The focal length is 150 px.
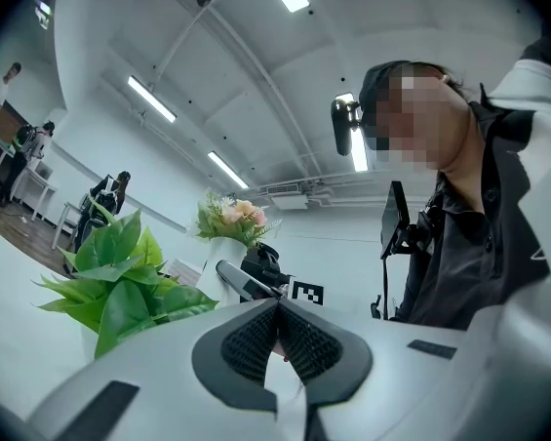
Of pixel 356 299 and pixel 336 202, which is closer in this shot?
pixel 356 299

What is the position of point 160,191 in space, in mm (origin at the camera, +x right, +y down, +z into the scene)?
(-3046, -780, 3287)

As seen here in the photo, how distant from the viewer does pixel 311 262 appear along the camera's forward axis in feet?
10.589

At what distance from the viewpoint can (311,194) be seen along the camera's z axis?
340.9 centimetres

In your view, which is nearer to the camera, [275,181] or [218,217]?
[218,217]

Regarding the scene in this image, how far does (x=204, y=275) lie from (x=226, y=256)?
0.053 m

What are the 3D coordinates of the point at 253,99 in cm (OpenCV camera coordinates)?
(-40.3, -221.1, 222.7)

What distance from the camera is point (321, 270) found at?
302.6cm

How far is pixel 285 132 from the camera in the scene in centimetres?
252.0

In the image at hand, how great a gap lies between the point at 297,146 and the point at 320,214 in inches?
68.98

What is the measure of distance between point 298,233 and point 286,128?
247.5 centimetres

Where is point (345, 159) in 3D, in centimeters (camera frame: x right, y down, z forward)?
(151.3, -132.4, 288.3)

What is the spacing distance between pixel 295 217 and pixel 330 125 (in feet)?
8.029

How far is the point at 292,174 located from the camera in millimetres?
3744

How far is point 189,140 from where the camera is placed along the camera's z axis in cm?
326.7

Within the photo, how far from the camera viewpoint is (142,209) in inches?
117.12

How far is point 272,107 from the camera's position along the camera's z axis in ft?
7.335

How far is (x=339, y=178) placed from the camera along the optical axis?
10.641ft

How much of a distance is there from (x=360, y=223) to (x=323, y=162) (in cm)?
162.6

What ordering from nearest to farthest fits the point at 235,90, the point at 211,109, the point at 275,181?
the point at 235,90 → the point at 211,109 → the point at 275,181

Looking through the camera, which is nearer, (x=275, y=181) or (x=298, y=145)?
(x=298, y=145)

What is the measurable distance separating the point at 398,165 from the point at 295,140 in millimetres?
2233

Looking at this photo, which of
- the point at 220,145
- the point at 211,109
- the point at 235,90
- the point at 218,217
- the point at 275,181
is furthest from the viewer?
the point at 275,181
